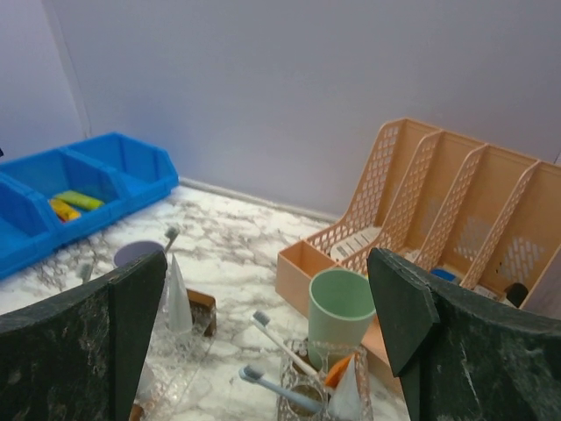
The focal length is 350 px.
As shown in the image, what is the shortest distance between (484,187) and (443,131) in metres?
0.12

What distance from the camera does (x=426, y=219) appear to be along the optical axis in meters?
0.71

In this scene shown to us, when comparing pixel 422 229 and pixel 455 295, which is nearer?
pixel 455 295

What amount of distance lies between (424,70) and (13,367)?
733 mm

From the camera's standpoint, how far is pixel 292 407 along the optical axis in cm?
35.1

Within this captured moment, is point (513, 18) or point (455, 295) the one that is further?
point (513, 18)

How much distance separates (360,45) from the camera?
66.4cm

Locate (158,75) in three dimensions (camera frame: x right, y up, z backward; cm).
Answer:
(-30.3, 33.3, -83.8)

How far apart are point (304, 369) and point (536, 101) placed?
621 mm

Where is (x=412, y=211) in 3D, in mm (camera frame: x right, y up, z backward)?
(267, 1, -705)

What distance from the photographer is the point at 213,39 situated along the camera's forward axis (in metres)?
0.75

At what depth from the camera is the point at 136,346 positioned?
11.6 centimetres

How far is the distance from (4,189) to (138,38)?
441 mm

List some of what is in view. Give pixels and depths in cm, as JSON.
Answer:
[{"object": "orange tube", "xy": [337, 371], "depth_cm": 32.5}]

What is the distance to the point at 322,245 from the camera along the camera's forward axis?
67.2cm

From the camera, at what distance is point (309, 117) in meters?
0.77

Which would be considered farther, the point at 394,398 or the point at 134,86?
the point at 134,86

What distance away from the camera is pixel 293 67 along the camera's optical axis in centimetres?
72.6
